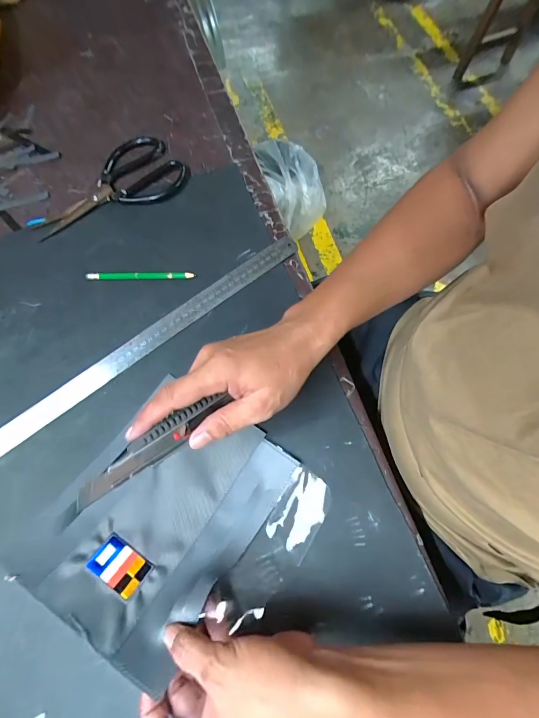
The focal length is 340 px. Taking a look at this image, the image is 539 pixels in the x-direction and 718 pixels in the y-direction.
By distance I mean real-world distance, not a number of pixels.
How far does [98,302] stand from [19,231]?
185 millimetres

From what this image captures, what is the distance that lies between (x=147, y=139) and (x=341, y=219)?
41.29 inches

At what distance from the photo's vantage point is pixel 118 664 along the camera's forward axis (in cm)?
25.3

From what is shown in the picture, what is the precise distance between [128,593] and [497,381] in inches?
13.59

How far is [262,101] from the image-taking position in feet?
5.909

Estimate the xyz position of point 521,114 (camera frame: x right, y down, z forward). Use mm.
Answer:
(189, -184, 255)

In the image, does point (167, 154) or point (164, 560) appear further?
point (167, 154)

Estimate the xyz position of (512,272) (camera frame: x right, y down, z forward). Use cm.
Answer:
(19.3, -6.9, 27.0)

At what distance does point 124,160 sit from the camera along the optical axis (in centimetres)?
51.4

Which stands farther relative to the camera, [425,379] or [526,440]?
[425,379]

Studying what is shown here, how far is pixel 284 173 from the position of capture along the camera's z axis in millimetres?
1289

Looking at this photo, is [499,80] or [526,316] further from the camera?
[499,80]

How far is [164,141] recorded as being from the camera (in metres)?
0.541

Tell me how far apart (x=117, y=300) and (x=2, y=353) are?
0.146 m

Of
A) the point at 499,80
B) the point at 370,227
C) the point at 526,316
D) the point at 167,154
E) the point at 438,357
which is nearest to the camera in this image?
the point at 526,316

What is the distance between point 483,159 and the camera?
0.294 metres

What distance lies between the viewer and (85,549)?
0.302 metres

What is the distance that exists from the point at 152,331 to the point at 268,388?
0.674 ft

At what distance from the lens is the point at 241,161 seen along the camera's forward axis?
509 mm

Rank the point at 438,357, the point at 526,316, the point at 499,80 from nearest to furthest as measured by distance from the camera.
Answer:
the point at 526,316, the point at 438,357, the point at 499,80

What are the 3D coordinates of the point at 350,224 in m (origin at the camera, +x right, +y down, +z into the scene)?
(0.338, -0.558, 1.411)

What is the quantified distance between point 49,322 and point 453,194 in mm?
472

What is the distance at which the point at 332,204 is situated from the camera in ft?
4.854
